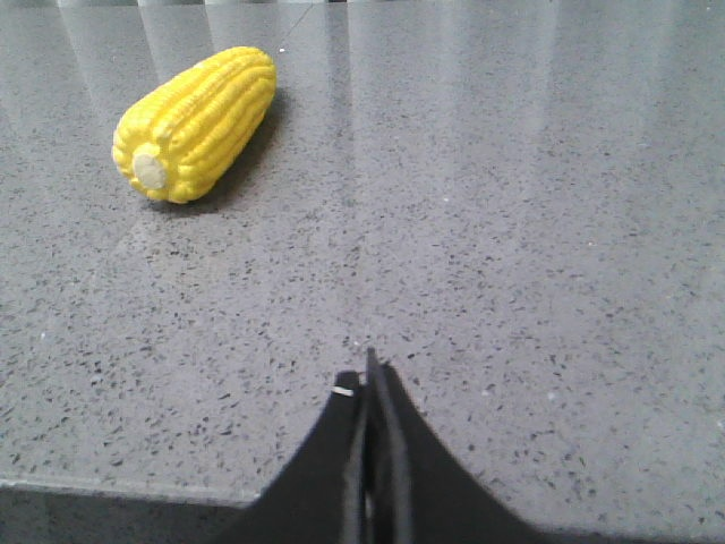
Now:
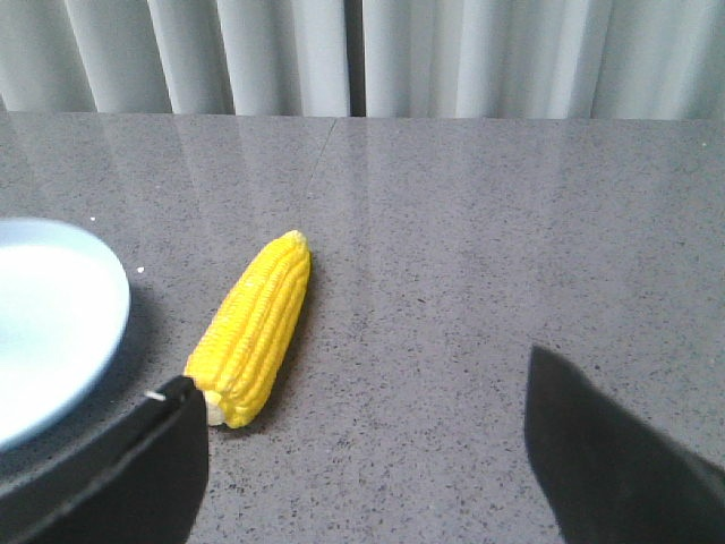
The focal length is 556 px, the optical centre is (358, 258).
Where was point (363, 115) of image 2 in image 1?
[342, 1]
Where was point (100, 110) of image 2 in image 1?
[60, 6]
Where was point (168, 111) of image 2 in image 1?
[132, 4]
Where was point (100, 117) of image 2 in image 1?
[59, 10]
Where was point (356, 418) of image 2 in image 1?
[326, 200]
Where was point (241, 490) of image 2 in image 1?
[185, 255]
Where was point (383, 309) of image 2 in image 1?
[361, 123]
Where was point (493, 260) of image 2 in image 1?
[485, 87]
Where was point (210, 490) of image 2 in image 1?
[146, 256]
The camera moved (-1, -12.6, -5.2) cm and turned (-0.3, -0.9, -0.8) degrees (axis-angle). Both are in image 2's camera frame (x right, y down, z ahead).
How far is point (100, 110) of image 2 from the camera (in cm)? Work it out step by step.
In image 1: (60, 6)
Lens distortion: small
Corrected for the turn = (60, 6) rotated by (0.3, 0.9, 0.8) degrees = (74, 1)
Parallax in y = 1 - 110 = -109 px
Pixels from centre = 1 - 258 = -257 px
Depth = (focal length * move down - pixels from centre * move ahead) / parallax = (556 * (-12.6) - (-257) * (-5.2)) / (-109) = (-7005.6 - 1336.4) / (-109) = -8342 / (-109) = 76.5 cm
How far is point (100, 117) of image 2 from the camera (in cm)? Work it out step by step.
In image 1: (59, 10)
Lens distortion: small
Corrected for the turn = (59, 10) rotated by (0.3, 0.9, 0.8) degrees = (73, 4)
Parallax in y = 4 - 117 = -113 px
Pixels from centre = 4 - 258 = -254 px
Depth = (focal length * move down - pixels from centre * move ahead) / parallax = (556 * (-12.6) - (-254) * (-5.2)) / (-113) = (-7005.6 - 1320.8) / (-113) = -8326.4 / (-113) = 73.7 cm
